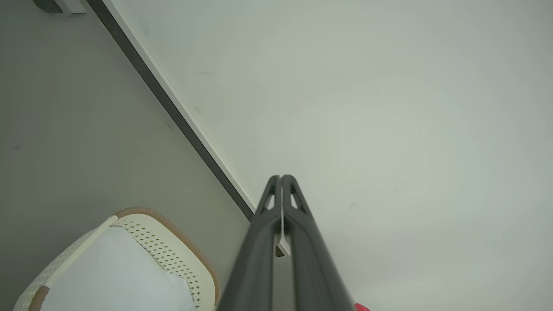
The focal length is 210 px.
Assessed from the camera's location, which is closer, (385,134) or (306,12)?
(306,12)

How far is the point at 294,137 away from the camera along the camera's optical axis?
678 mm

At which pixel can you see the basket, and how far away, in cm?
(173, 242), 43.3 cm

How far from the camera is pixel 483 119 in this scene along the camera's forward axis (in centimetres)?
56.4

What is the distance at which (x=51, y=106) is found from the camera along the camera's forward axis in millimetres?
404

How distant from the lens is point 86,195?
419 millimetres

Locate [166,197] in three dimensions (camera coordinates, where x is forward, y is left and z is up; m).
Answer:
(0.594, 0.315, -0.093)

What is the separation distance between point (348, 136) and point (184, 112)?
523 mm

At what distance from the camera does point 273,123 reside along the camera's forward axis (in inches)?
26.02

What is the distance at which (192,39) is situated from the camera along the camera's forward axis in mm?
557

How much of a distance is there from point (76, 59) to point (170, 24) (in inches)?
9.39

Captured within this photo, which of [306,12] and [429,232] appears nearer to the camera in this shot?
[306,12]

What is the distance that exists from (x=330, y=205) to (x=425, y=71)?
20.52 inches

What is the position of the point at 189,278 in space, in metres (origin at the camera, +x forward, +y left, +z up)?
(0.478, 0.203, -0.264)

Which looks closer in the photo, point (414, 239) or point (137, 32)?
point (137, 32)

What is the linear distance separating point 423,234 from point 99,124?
1133 millimetres

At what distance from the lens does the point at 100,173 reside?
456mm

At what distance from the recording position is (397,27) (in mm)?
486
